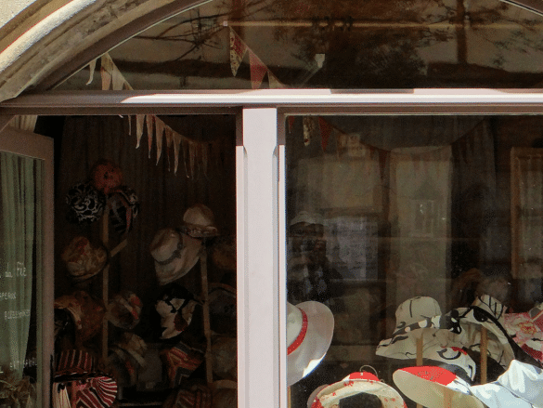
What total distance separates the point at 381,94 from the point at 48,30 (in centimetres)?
129

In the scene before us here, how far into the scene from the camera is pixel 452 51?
3.24 metres

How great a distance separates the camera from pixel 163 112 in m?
3.36

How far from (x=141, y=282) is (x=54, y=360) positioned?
1.62 m

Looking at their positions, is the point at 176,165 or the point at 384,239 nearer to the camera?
the point at 384,239

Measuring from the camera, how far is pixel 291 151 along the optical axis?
11.0ft

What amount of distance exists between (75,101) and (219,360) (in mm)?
2719

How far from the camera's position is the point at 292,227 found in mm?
3359

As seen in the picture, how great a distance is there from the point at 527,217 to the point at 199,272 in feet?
10.0

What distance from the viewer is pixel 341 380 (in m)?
3.41

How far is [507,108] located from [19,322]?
2518mm

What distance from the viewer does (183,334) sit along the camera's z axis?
564cm

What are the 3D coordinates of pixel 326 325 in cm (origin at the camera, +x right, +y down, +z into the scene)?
(23, 52, 342)

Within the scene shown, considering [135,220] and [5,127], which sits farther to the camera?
[135,220]

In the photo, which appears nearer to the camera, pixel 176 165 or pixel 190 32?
pixel 190 32

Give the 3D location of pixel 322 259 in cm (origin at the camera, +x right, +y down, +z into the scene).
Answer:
(22, 24, 340)

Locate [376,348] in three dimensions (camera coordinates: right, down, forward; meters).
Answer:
(0.45, 0.62, 3.44)

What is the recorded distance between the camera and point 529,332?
343 cm

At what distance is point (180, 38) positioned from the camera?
3.32m

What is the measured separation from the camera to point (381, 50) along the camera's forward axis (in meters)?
3.28

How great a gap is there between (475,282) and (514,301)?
0.62ft
